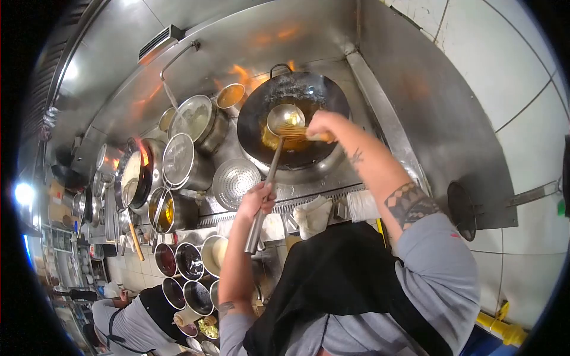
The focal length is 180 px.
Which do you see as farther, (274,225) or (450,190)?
(274,225)

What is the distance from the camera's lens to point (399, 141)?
0.694 meters

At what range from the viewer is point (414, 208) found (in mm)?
235

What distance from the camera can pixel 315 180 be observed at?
816 millimetres

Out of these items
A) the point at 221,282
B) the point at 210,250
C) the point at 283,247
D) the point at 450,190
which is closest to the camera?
the point at 221,282

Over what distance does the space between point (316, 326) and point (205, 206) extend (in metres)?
0.825

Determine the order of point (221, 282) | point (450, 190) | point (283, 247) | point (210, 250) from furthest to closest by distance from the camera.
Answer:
point (283, 247) > point (210, 250) > point (450, 190) > point (221, 282)

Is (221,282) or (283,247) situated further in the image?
(283,247)

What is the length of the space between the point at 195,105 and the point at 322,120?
77.2 centimetres

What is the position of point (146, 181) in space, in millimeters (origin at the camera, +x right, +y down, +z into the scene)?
(-888, 33, 796)

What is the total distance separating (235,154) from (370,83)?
0.787 metres

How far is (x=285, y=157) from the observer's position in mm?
714

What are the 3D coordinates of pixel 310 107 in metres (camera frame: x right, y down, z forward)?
(0.054, -0.302, 0.766)

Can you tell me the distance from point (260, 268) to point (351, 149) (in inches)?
37.02

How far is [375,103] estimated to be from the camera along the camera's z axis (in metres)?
0.776

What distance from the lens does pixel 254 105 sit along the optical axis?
71.1cm

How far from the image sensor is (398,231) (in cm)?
24.1

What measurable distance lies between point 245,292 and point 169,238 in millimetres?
675

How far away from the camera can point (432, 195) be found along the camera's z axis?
0.584 metres

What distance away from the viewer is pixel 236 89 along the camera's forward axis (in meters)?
0.854

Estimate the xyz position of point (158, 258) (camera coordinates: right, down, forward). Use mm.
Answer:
(-682, 406, 628)

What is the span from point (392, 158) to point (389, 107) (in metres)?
0.566
